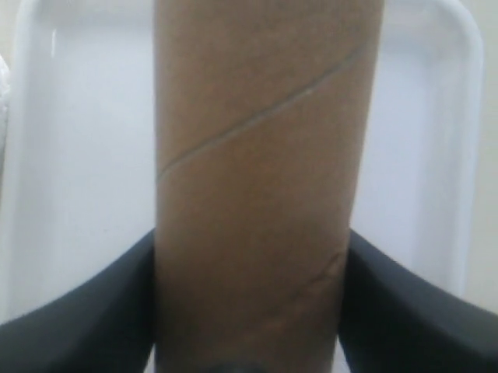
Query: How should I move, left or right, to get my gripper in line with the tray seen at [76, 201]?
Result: left
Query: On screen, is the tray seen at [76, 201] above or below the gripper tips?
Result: above
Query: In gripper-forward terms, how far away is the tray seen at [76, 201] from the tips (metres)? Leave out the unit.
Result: 0.053
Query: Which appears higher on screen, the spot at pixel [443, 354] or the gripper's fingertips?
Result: the gripper's fingertips
